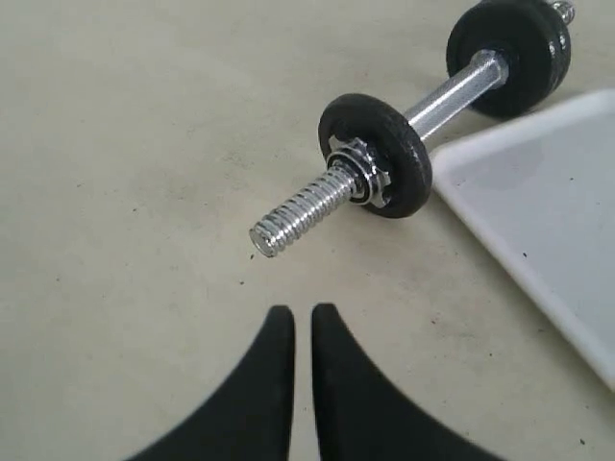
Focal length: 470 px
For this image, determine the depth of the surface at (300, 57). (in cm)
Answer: 51.4 cm
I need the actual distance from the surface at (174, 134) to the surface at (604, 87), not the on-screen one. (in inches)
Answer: 15.1 in
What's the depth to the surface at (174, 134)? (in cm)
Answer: 43.8 cm
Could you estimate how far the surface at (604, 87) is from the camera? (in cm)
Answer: 41.4 cm
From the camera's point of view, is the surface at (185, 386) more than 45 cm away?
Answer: no
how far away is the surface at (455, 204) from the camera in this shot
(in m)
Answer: 0.333 m
